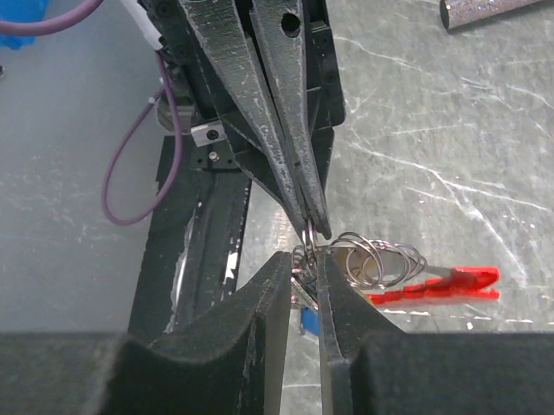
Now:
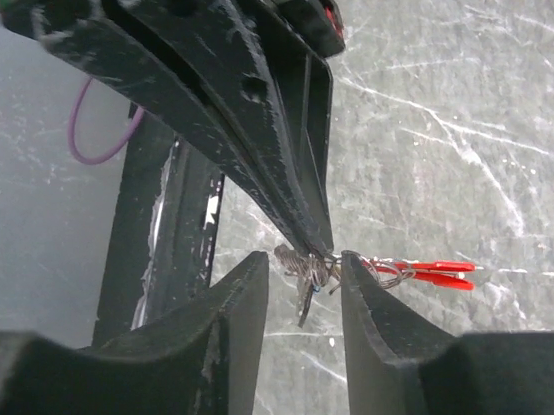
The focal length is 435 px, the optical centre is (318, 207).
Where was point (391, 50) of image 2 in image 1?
[396, 117]
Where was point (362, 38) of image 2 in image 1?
[369, 107]
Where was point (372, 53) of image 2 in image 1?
[378, 120]
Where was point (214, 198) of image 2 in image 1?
[233, 254]
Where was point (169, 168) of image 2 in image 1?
[192, 227]
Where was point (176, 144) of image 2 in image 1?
[199, 204]
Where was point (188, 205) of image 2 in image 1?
[209, 261]
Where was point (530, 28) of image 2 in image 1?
[521, 96]
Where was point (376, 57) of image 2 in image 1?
[382, 124]
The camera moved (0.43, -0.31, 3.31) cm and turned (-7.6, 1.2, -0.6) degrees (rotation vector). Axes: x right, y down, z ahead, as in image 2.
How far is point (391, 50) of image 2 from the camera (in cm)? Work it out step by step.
In image 1: (396, 117)
Lens distortion: small
Corrected for the turn = (396, 117) rotated by (7.6, -1.2, 0.6) degrees = (391, 56)
Shift in y = 56 - 50 = 6 px, too small to triangulate
Estimated depth ≈ 48.6 cm
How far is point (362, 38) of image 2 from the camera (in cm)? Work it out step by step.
In image 1: (369, 107)
Lens distortion: small
Corrected for the turn = (369, 107) rotated by (7.6, -1.2, 0.6) degrees = (363, 45)
Shift in y = 45 - 38 = 7 px, too small to triangulate
Estimated depth ≈ 49.4 cm
